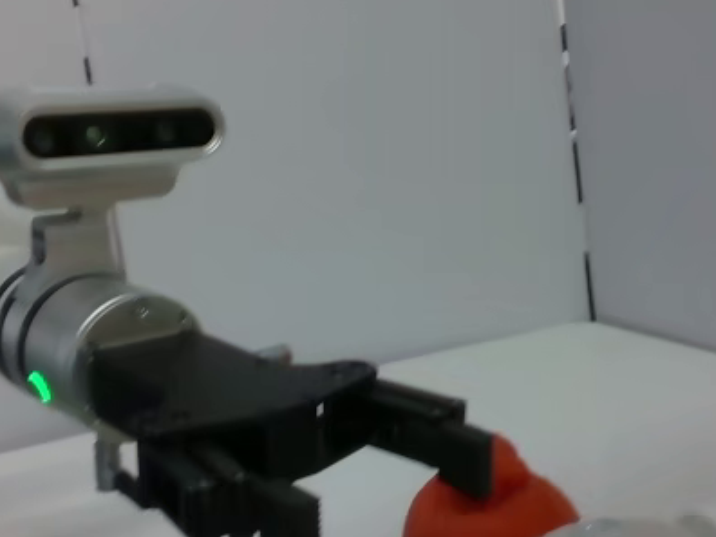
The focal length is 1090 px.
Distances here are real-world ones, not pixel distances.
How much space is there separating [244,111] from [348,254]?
5.70 inches

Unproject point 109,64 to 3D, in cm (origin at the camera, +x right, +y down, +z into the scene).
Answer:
(-18.7, -15.4, 82.9)

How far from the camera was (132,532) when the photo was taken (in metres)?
0.621

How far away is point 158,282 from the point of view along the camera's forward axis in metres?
0.868

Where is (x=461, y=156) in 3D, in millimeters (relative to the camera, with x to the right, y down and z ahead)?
(88, -95, 923)

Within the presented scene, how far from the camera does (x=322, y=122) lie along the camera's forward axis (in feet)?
2.898

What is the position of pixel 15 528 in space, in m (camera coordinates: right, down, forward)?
(-0.201, 0.153, 0.654)

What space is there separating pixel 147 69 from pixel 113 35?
0.035 meters

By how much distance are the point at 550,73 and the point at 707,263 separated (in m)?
0.228

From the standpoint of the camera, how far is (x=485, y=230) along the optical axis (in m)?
0.938

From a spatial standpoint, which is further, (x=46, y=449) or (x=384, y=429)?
(x=46, y=449)

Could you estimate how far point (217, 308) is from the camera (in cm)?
88.4

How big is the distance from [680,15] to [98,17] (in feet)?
1.399

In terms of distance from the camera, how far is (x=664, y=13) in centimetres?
80.1

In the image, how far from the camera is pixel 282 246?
0.890 meters

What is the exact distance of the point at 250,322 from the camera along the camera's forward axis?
893 mm

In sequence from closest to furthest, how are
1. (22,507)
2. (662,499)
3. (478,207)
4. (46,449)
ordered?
(662,499) → (22,507) → (46,449) → (478,207)

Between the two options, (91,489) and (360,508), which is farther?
(91,489)

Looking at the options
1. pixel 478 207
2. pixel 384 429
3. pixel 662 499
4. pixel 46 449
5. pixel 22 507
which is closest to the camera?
pixel 384 429

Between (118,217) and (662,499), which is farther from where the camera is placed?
(118,217)

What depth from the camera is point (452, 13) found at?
2.964 ft

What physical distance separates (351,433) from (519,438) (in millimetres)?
317

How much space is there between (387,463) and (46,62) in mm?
392
